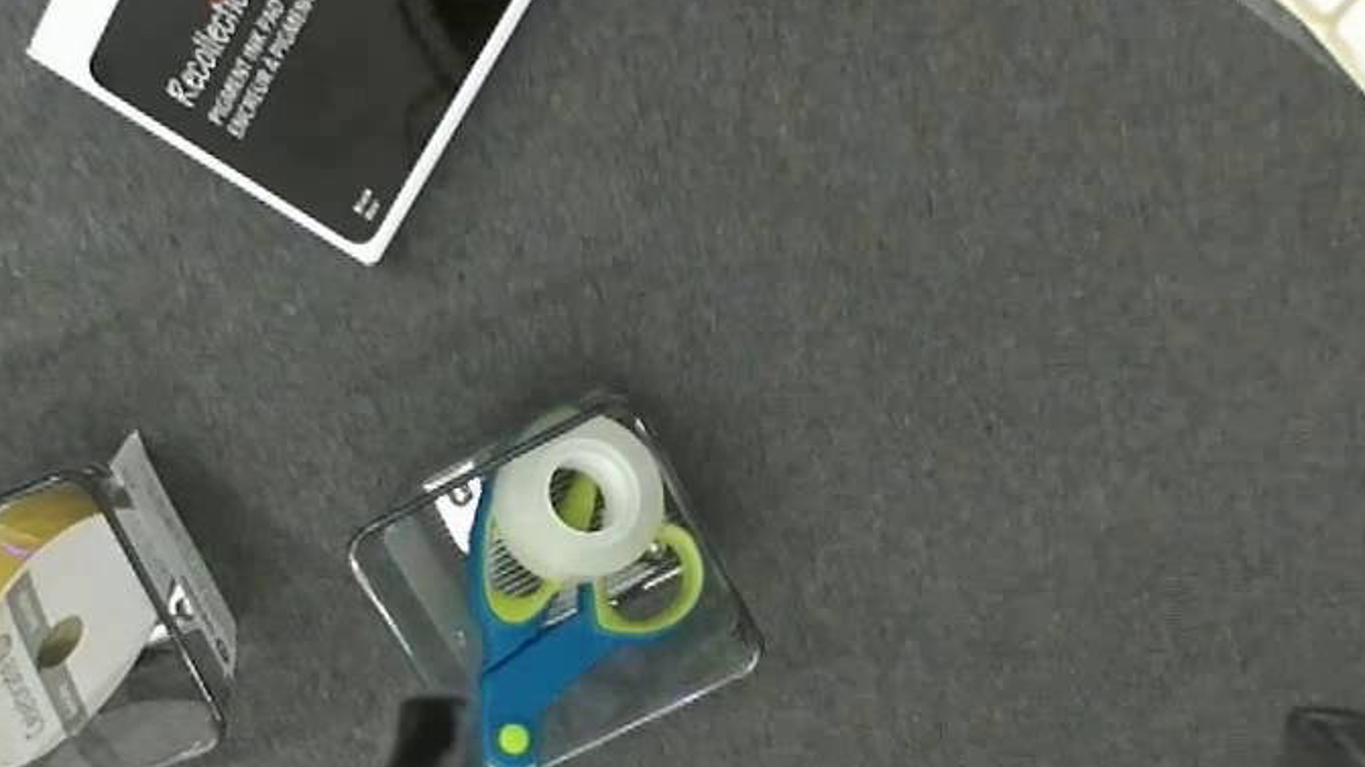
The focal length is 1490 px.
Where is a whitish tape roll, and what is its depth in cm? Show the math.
Location: (572, 554)
Opposite edges: (508, 545), (658, 467)
Apparent size = sqrt((658 - 508)^2 + (545 - 467)^2) = 169 px
True size ≈ 5.4 cm
Depth = focal length * true size / apparent size = 1490 * 5.4 / 169 = 47.6 cm
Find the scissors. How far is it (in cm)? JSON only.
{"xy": [544, 650], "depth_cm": 47.9}
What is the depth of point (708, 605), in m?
0.496
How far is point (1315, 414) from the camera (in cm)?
52.5
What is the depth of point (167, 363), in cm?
50.7
